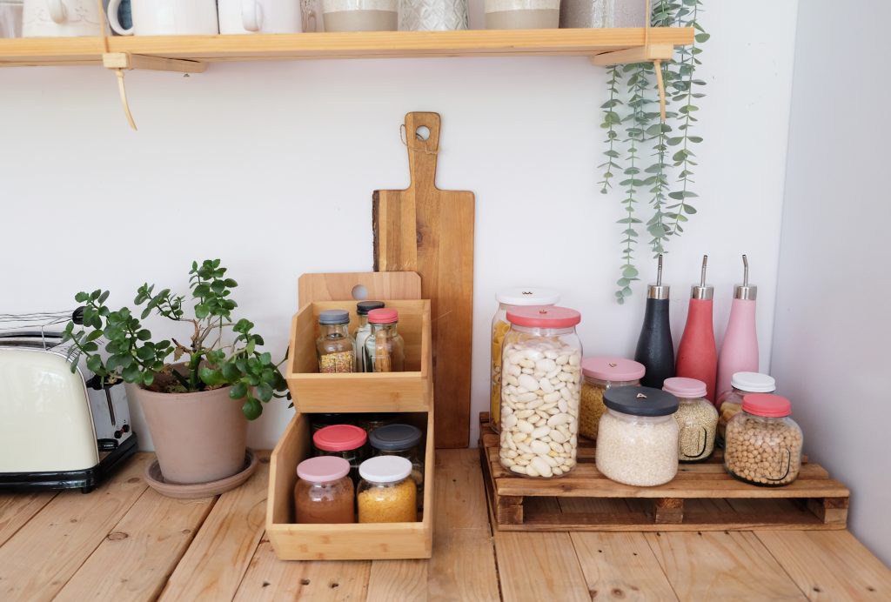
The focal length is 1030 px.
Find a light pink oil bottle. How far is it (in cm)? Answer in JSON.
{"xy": [739, 336], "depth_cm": 152.5}
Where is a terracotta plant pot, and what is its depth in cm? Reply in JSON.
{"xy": [194, 433], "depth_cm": 145.5}
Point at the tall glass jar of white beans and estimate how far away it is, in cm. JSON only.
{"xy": [541, 391], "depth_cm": 137.0}
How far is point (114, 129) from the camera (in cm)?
154.9
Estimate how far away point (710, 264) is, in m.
1.58
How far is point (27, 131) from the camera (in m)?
1.55
